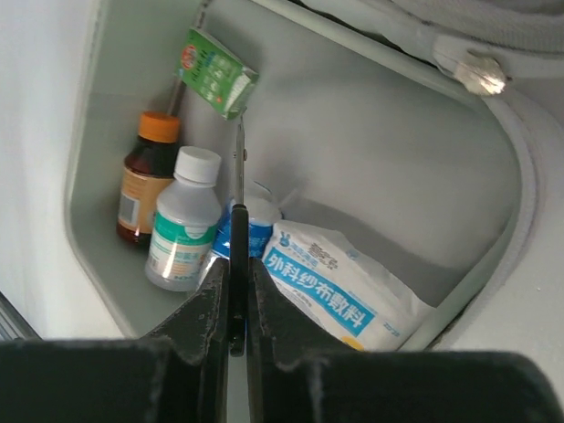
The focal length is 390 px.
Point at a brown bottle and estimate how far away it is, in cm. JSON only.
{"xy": [150, 162], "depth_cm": 28.7}
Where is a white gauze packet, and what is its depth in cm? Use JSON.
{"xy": [332, 280], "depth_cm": 21.2}
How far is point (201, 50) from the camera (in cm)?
25.1
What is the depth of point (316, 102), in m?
0.222
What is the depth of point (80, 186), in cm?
29.8
